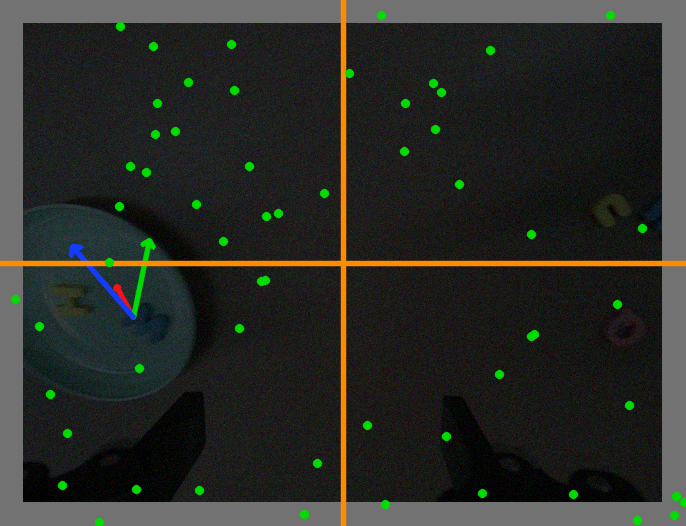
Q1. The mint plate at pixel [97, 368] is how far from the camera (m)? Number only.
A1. 0.410

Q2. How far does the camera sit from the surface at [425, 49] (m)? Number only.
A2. 0.302

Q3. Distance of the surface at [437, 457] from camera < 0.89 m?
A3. yes

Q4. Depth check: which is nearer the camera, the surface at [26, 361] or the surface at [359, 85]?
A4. surface at [359, 85]

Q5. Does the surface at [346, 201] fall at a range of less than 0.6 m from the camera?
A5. yes

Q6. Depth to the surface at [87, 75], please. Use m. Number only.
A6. 0.327

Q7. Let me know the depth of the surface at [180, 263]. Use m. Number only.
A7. 0.375

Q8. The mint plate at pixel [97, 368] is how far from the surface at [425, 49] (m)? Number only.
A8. 0.426

